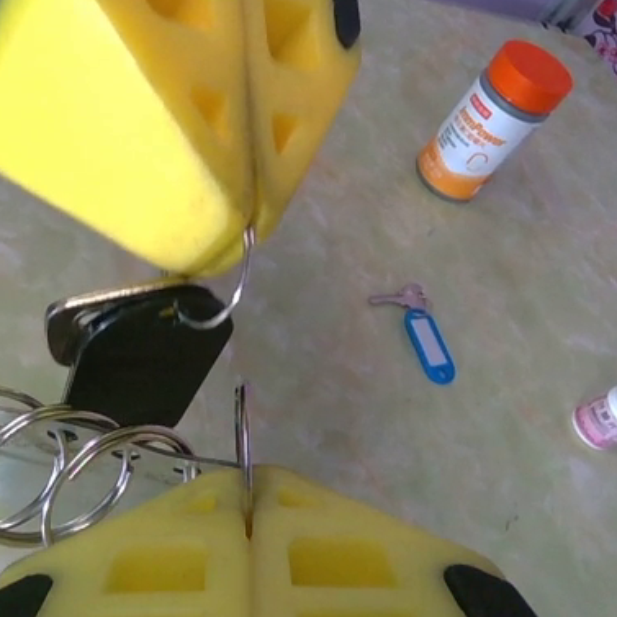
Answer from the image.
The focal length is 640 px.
Input: Gripper needs to face the orange-capped bottle seen at (522, 82). What's the shift across and up/down?
Output: 6.9 in to the right, then 0.1 in up
Input: Still short of the orange-capped bottle seen at (522, 82) after the jaws advance 20 in straight ahead? (Y/N)
Output: N
